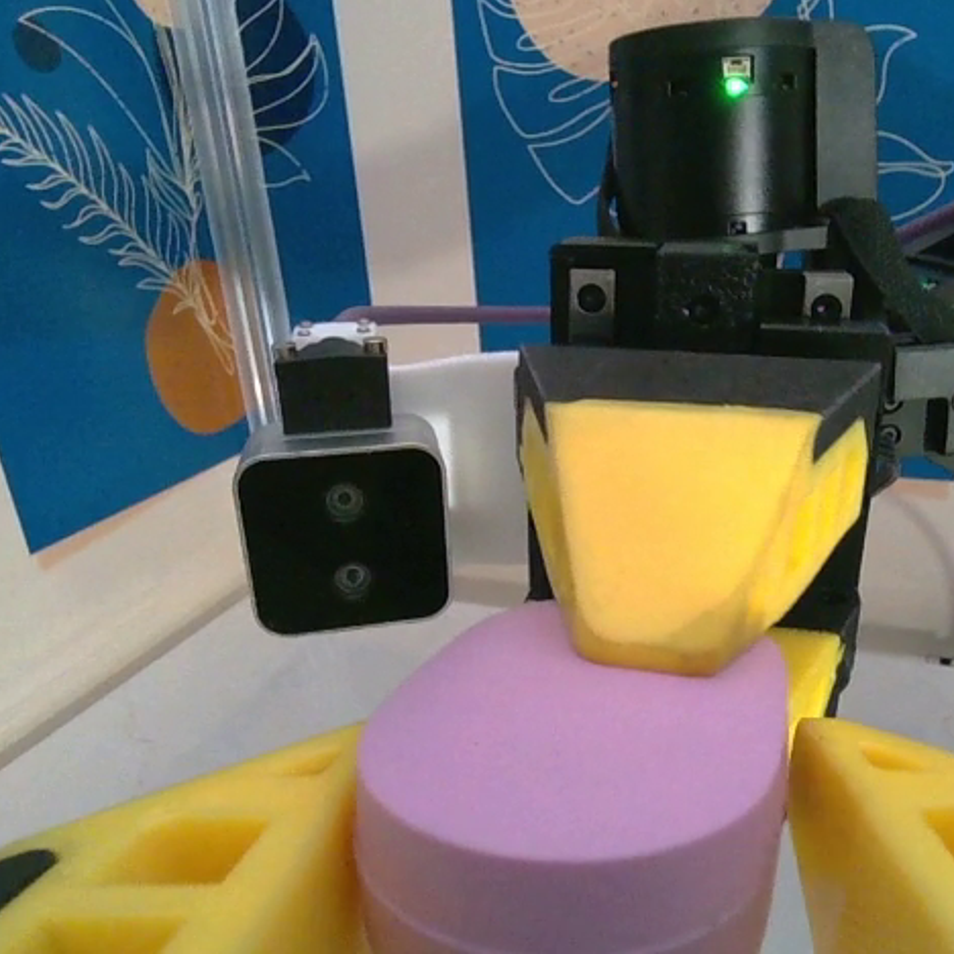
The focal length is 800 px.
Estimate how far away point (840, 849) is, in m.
0.075
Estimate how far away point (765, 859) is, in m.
0.070
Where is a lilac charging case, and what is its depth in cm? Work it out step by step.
Pixel: (559, 802)
Endpoints: (359, 778), (785, 778)
Size in the image = 785 - 359 = 426 px
Physical size ≈ 3.7 cm
Depth = focal length · physical size / size in the image = 800 · 3.7 / 426 = 6.9 cm
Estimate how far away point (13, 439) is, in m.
0.582
